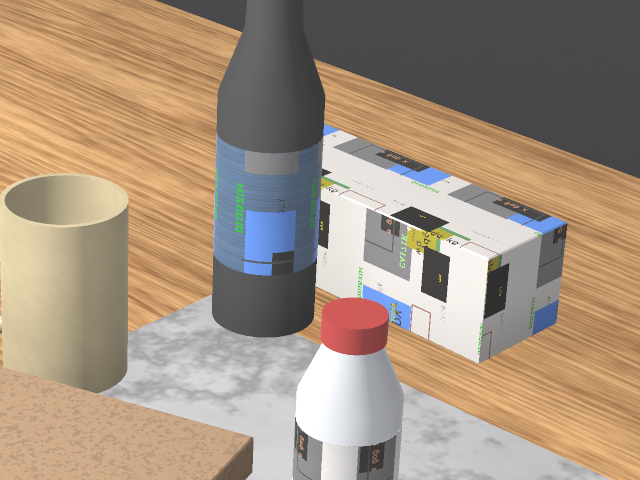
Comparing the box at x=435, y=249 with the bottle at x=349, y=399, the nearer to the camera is the bottle.
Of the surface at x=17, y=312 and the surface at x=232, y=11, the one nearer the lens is the surface at x=17, y=312.
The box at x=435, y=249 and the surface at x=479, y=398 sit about 9.0 centimetres from each other.
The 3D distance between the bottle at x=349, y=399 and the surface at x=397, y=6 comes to 283.6 centimetres.
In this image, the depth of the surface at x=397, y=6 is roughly 366.7 centimetres.
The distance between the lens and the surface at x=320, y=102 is 109.4 centimetres.
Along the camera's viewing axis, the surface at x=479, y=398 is 108.8 centimetres out.
